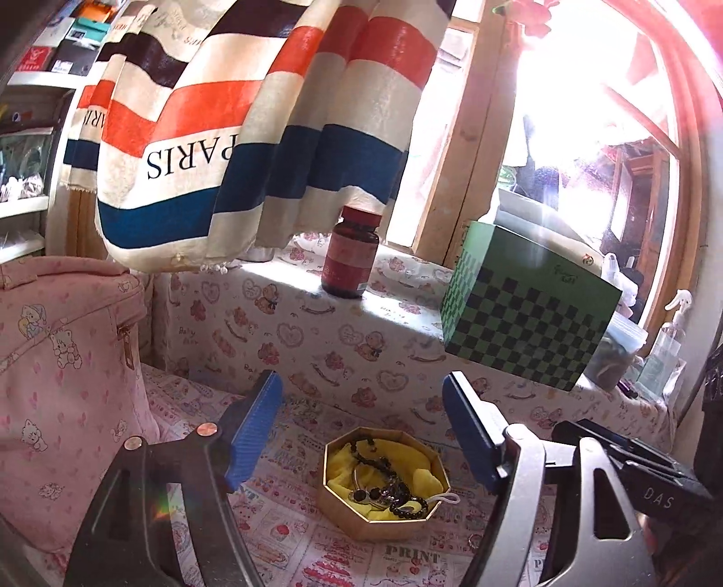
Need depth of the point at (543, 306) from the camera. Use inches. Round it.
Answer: 9
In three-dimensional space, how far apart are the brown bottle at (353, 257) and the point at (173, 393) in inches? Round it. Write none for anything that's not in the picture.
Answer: 11
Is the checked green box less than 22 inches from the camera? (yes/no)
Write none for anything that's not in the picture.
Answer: Yes
